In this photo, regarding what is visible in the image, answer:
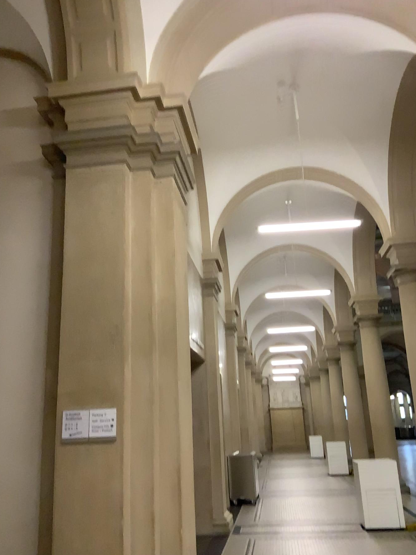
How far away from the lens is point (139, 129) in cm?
462

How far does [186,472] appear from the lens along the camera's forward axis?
3999mm

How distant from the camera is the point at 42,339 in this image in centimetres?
436

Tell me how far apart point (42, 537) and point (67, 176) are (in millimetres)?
2950

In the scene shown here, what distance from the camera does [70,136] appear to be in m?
4.52

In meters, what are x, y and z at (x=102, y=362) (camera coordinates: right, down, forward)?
(-0.83, 0.67, 3.93)

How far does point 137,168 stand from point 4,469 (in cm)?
279

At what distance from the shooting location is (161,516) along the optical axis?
3807 millimetres

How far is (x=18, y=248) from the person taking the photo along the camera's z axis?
462 cm

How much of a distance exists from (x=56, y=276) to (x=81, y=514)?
200 cm

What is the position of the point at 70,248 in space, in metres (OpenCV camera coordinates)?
(-1.18, -0.25, 4.25)

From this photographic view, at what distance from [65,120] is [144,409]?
107 inches

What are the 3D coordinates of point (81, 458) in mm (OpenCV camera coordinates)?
(-954, 1364, 3741)

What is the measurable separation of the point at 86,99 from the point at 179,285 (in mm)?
1927

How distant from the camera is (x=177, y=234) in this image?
15.8 ft

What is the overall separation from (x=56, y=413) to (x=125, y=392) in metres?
0.56

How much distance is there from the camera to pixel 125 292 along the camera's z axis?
13.5ft

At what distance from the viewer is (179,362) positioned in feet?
14.4
